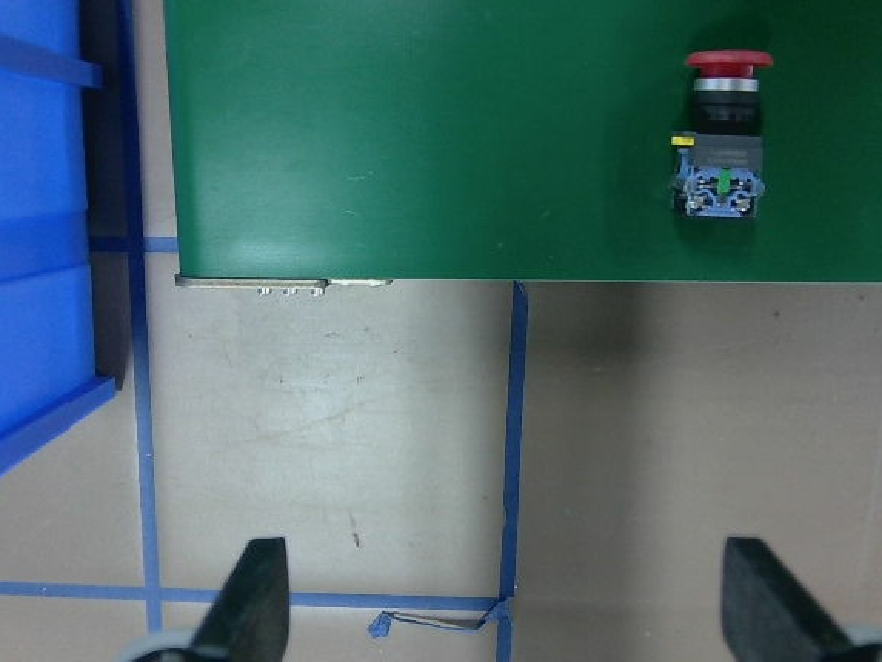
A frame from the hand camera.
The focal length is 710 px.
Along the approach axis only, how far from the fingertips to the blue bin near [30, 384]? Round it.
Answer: 9 inches
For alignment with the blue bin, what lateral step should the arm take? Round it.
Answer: left 10 inches
